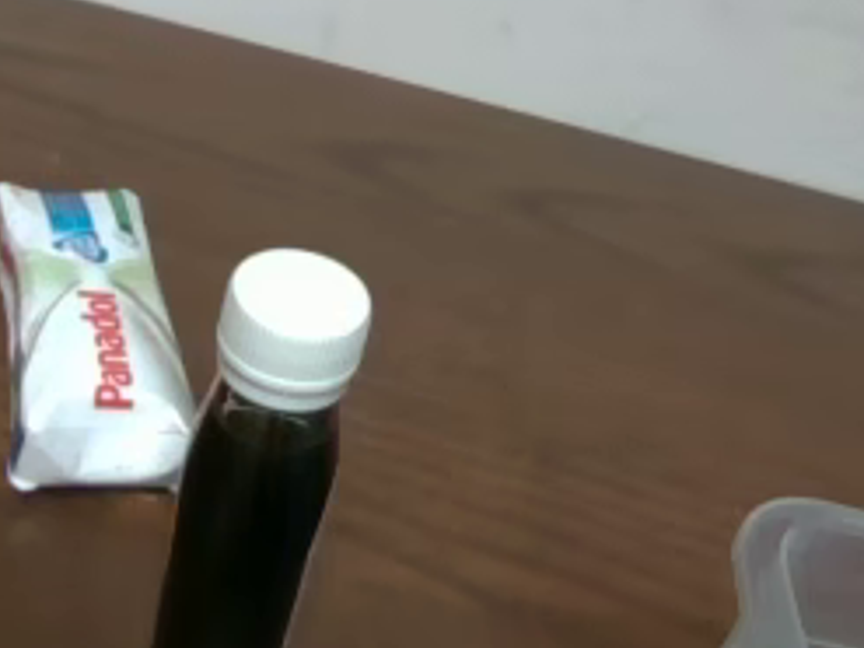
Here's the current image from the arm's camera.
### Looking at the white cap, how wide is it, in cm? A rough figure will do. Format: JSON
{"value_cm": 3}

### Where along the depth axis is the white cap, counting from the camera, in cm? A rough figure will do. Format: JSON
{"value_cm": 22}

